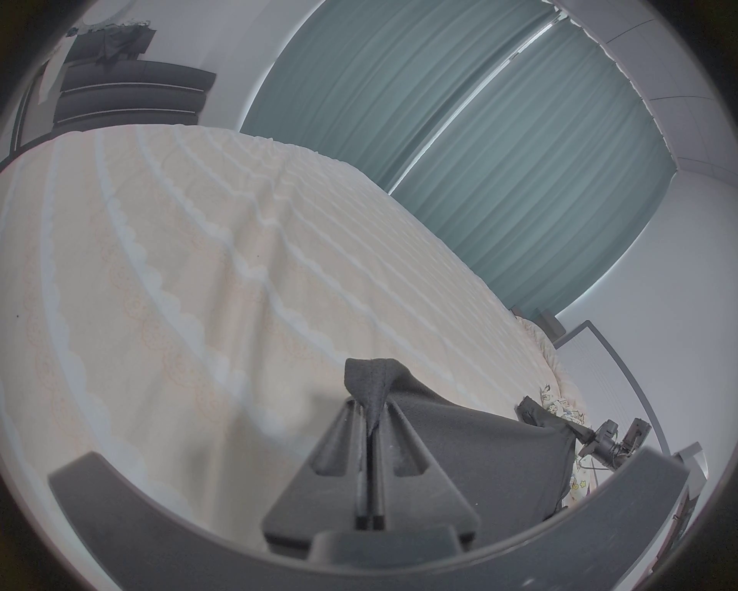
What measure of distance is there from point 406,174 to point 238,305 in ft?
4.811

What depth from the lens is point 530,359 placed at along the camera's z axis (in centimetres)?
70.1

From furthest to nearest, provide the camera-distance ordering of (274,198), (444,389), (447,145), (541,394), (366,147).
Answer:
(366,147) > (447,145) > (541,394) > (274,198) > (444,389)

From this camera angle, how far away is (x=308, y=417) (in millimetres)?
115

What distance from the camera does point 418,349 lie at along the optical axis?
24.5cm

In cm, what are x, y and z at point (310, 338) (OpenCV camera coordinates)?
(-4.7, 3.5, 15.9)

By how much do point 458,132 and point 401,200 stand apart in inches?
25.06

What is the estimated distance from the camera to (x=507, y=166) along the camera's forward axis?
103.5cm

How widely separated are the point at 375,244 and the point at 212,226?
0.285 m

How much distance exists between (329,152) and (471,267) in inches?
55.57

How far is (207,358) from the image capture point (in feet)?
0.321

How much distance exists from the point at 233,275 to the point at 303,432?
0.426 feet

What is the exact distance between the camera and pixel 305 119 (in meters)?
1.206

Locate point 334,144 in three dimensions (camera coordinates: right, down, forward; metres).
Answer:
(-0.249, -1.132, 1.269)

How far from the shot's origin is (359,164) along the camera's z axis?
1.303m

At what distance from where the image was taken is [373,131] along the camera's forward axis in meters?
1.165

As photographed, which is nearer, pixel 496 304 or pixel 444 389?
pixel 444 389

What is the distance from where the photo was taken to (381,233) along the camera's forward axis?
46.7cm

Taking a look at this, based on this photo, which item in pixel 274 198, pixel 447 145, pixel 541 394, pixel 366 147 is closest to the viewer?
pixel 274 198

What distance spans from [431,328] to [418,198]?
128.6 cm

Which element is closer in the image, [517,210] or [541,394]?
[541,394]

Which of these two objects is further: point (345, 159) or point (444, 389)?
point (345, 159)

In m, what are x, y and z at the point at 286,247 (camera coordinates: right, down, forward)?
(-0.092, -0.054, 0.213)
